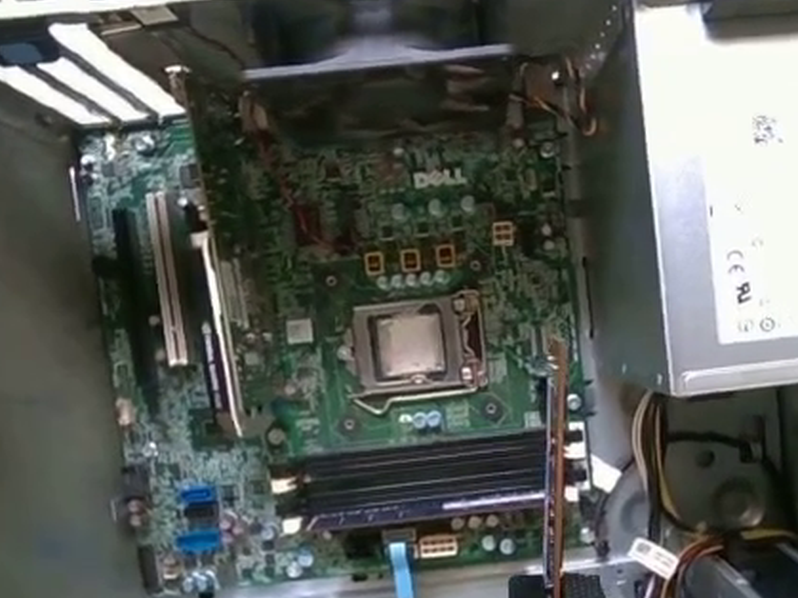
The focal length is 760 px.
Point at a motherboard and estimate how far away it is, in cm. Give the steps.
Position in the image: (334, 318)
Edges: (107, 348), (575, 297)
Apparent size = √((575 - 107)² + (348 - 297)²) = 471 px
Actual size ≈ 24.5 cm
Distance = focal length × actual size / apparent size = 760 × 24.5 / 471 = 39.5 cm
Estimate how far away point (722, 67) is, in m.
0.25
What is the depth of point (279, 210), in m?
0.39
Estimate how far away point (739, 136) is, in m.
0.25
